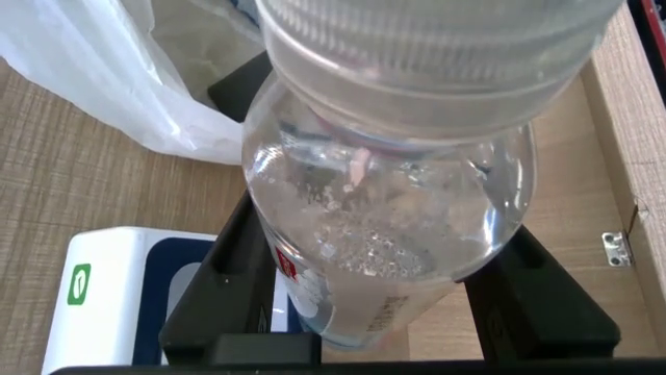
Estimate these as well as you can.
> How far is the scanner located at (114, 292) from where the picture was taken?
I'd estimate 18.3 centimeters.
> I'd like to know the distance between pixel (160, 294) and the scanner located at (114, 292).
Roughly 2.4 centimeters.
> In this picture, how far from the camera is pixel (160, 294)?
About 19.7 centimeters.
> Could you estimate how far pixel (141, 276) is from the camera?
19.0 centimeters.
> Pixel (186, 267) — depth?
Close to 21.1 centimeters.
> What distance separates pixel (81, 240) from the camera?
Looks like 19.9 centimeters.
